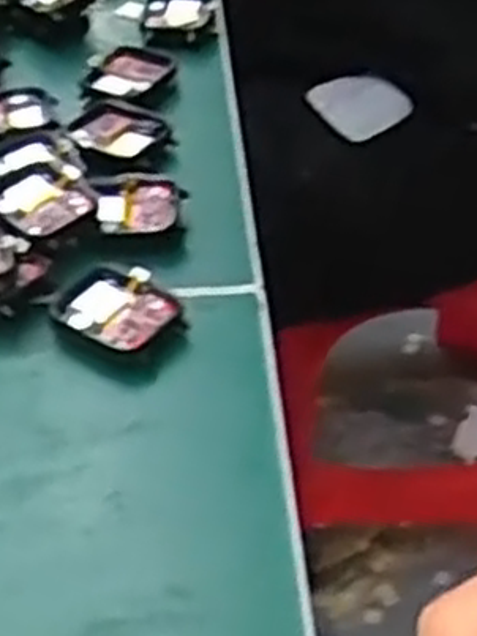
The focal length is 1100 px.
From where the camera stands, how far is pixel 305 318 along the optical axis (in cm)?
90.5

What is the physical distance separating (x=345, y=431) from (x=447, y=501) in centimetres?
23.4

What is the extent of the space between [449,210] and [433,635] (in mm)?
631

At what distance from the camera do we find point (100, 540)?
341 millimetres

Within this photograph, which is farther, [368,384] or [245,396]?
[368,384]

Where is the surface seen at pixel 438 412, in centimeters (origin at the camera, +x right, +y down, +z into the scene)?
(24.7, 11.8, 141.2)

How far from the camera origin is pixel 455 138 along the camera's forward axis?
80.2 cm

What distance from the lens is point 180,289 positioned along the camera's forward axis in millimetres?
423

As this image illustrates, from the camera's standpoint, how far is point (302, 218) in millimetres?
829

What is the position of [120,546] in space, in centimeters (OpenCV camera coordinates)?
(-3.7, 7.1, 34.0)

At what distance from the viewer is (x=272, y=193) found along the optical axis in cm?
81.5

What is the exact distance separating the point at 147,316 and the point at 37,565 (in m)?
0.107

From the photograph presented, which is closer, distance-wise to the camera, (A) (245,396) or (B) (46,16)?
(A) (245,396)

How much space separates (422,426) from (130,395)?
1.018 metres

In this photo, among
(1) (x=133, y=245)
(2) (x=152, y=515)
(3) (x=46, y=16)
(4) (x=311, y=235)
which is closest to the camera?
(2) (x=152, y=515)

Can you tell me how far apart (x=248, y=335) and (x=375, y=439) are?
3.182 feet

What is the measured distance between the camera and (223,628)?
0.323m

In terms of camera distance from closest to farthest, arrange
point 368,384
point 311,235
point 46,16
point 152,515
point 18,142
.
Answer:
point 152,515 → point 18,142 → point 46,16 → point 311,235 → point 368,384

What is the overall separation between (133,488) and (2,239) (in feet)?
0.400

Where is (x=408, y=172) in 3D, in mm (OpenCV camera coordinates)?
(121, -105, 812)

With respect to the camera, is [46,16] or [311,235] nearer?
[46,16]

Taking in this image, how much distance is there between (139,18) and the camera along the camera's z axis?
584 millimetres

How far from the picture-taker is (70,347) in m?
0.393
